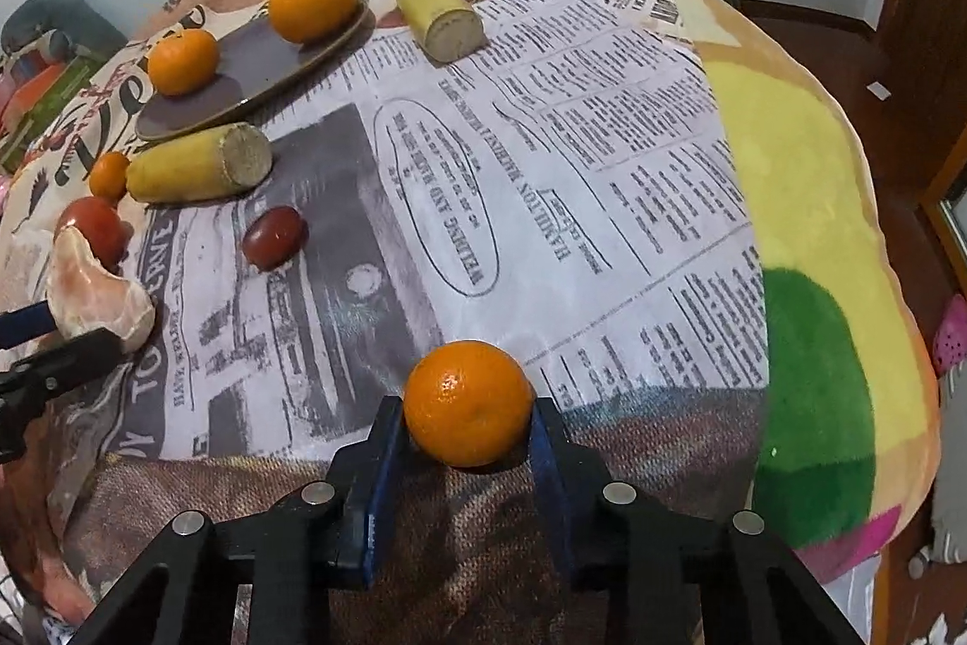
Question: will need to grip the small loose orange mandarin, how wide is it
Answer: 0.034 m

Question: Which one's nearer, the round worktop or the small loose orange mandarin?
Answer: the small loose orange mandarin

